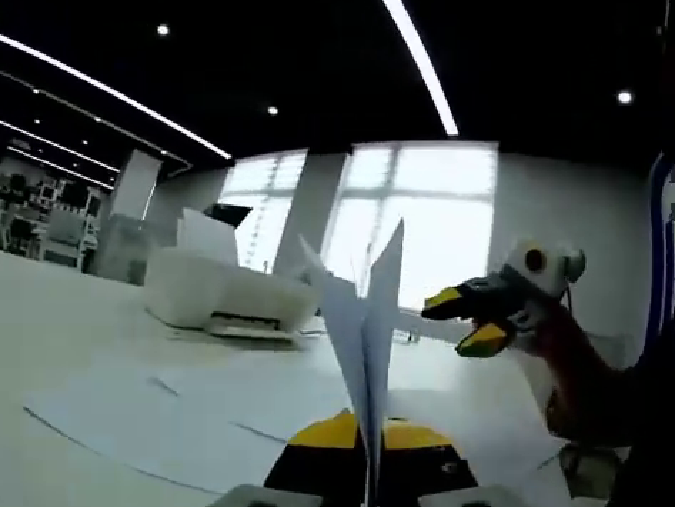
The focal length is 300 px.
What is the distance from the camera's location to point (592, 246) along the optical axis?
1.941 m

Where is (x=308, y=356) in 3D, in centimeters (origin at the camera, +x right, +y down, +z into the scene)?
(-6.3, 21.7, 61.3)

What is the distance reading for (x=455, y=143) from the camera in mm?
2874

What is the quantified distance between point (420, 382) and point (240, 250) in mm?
3784

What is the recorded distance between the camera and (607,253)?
1.845m

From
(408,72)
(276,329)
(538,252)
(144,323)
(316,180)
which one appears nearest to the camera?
(538,252)

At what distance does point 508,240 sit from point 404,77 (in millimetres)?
1841

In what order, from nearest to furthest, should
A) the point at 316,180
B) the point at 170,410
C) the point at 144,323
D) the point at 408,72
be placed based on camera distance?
the point at 170,410 < the point at 144,323 < the point at 408,72 < the point at 316,180

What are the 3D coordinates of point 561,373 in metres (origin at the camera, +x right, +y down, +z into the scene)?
(0.275, 0.144, 0.273)

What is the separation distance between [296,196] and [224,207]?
1048mm

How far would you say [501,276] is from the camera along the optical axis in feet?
1.030

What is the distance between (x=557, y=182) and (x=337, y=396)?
2.934 m

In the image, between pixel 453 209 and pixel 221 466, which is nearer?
pixel 221 466

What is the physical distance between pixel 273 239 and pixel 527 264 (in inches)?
142.86

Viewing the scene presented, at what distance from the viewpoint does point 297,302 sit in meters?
0.756

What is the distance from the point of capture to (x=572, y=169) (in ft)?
7.155

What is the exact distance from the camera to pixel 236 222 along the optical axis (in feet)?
9.458

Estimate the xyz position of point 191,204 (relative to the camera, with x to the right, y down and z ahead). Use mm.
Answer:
(-2684, -923, 5034)

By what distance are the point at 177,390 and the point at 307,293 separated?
0.496 meters

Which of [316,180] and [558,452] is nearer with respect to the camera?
[558,452]

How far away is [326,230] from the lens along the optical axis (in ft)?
10.969

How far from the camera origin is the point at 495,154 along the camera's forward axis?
8.708ft

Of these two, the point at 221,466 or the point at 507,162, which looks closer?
the point at 221,466
